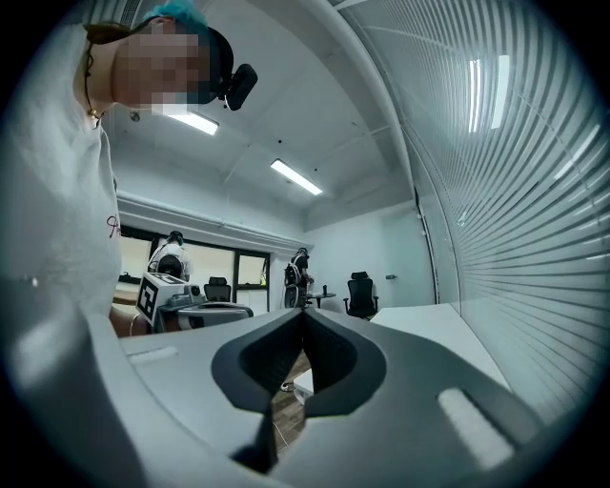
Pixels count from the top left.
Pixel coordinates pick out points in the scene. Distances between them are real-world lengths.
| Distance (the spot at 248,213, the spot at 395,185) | 3.55 m |
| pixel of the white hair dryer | not found |
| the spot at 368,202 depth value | 3.35 m |
